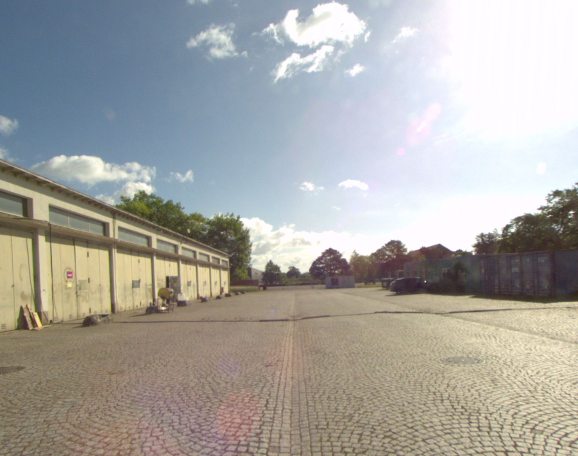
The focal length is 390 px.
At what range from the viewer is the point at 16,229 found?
1394 centimetres

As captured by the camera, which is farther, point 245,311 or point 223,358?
point 245,311

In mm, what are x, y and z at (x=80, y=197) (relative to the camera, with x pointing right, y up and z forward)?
(-9061, 1232, 17355)

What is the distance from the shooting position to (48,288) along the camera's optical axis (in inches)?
599

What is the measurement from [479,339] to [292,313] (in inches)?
462

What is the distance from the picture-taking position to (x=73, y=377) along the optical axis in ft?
21.9

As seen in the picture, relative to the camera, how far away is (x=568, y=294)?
1988cm

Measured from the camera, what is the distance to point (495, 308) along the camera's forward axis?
16.8 meters

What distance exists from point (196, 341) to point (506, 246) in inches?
2205

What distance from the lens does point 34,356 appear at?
870cm

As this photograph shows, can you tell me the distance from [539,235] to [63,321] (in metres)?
58.0

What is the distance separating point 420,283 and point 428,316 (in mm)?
18788

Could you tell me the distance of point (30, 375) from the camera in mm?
6838

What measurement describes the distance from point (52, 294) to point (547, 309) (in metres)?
19.9

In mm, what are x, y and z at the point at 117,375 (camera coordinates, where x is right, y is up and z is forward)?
(-3116, -2692, 6742)

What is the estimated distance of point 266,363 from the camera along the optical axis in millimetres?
7612

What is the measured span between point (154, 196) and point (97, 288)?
52.5m

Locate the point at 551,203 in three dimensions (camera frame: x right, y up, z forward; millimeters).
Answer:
(36154, 3113, 53689)

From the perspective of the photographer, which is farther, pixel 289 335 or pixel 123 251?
pixel 123 251

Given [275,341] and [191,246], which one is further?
[191,246]

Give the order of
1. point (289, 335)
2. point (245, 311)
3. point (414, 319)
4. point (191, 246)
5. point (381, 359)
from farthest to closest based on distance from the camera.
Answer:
point (191, 246) → point (245, 311) → point (414, 319) → point (289, 335) → point (381, 359)

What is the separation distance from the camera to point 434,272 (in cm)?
3682

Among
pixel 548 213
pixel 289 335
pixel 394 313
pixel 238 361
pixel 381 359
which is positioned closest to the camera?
pixel 381 359
